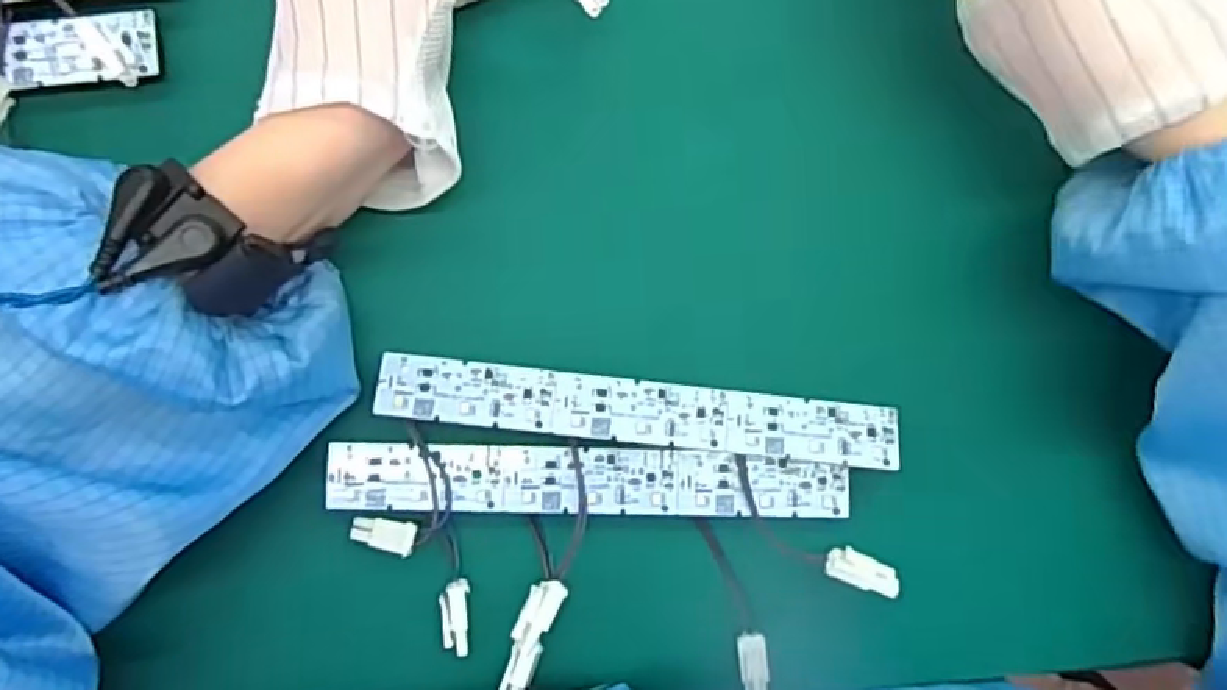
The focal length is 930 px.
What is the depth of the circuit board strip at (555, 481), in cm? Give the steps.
Endpoints: (325, 475), (850, 485)
Real span ≈ 19.5 cm
Apparent span = sqrt((850 - 325)^2 + (485 - 475)^2) = 525 px
Distance = focal length * real span / apparent span = 930 * 19.5 / 525 = 34.5 cm
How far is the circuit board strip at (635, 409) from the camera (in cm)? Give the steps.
Endpoints: (377, 382), (900, 442)
Real span ≈ 19.5 cm
Apparent span = sqrt((900 - 377)^2 + (442 - 382)^2) = 526 px
Distance = focal length * real span / apparent span = 930 * 19.5 / 526 = 34.5 cm
